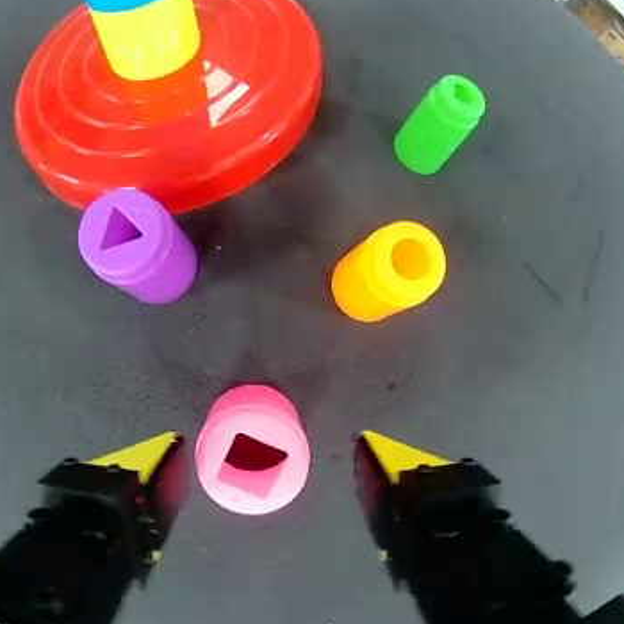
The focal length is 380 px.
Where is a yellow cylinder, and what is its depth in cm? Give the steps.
Pixel: (407, 262)
Edges: (369, 235), (406, 309)
Apparent size = sqrt((406 - 369)^2 + (309 - 235)^2) = 83 px
Actual size: about 2.6 cm
Distance = focal length * actual size / apparent size = 380 * 2.6 / 83 = 11.9 cm
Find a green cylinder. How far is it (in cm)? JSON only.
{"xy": [451, 109], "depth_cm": 12.7}
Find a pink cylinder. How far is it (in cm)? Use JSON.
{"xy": [254, 450], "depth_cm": 10.5}
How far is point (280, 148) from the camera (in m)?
0.163
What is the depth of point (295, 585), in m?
0.152
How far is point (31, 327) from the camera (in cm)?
15.5
